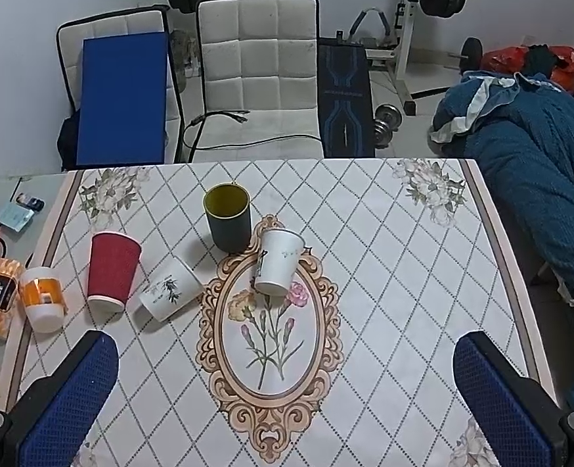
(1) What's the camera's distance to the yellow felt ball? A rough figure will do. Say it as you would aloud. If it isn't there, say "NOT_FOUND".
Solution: NOT_FOUND
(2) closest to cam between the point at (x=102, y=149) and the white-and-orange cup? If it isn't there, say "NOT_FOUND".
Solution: The white-and-orange cup.
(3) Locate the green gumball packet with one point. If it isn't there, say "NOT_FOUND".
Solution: NOT_FOUND
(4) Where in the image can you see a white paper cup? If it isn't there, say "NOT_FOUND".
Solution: (x=279, y=260)
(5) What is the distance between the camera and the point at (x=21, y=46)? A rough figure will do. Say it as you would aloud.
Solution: One hundred centimetres.
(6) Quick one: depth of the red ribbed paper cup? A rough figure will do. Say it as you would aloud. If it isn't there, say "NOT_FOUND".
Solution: Sixty-two centimetres.
